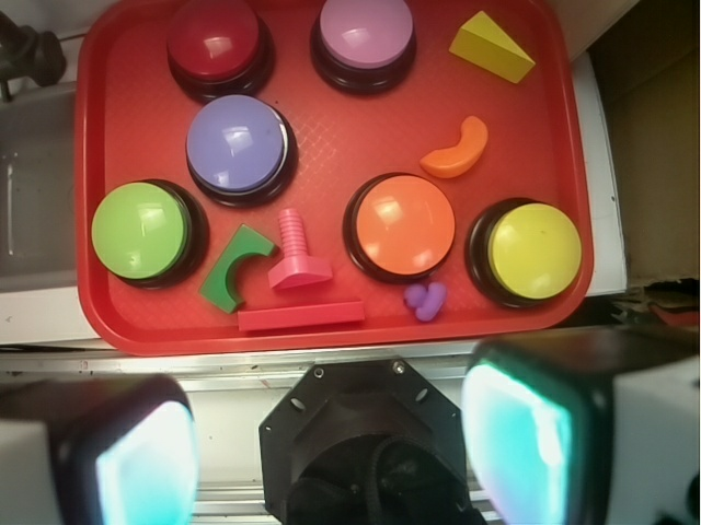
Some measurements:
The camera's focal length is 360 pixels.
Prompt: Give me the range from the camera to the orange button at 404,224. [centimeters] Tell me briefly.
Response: Depth: 25.9 cm.

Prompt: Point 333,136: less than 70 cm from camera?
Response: yes

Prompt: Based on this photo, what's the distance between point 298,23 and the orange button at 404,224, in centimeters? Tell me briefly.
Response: About 19.9 cm, straight-line.

